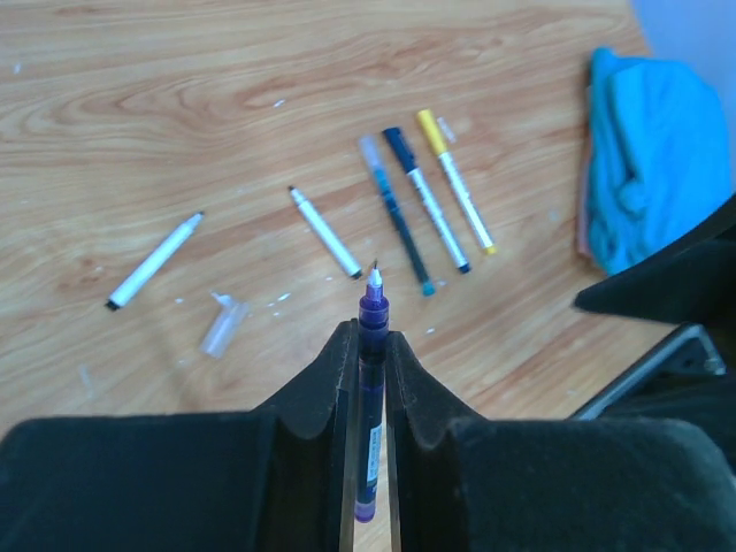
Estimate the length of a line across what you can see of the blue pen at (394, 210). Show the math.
Physical size ≈ 14.2 cm
Edge pixels: (364, 136), (428, 295)
Apparent size = √((428 - 364)² + (295 - 136)²) = 171 px
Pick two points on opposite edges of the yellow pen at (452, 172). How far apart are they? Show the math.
Physical size ≈ 14.1 cm
Edge pixels: (421, 110), (492, 252)
Apparent size = √((492 - 421)² + (252 - 110)²) = 159 px
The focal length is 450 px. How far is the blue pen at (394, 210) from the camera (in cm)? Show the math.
Distance from the camera = focal length × physical size / apparent size = 450 × 14.2 / 171 = 37.4 cm
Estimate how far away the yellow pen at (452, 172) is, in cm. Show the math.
Distance from the camera = focal length × physical size / apparent size = 450 × 14.1 / 159 = 39.9 cm
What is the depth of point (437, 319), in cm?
37.9
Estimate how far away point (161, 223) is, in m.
0.30
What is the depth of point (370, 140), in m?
0.38
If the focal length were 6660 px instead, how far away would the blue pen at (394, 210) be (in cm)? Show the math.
Distance from the camera = focal length × physical size / apparent size = 6660 × 14.2 / 171 = 553.1 cm
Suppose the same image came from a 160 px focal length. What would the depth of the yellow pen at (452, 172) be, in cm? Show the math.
Distance from the camera = focal length × physical size / apparent size = 160 × 14.1 / 159 = 14.2 cm
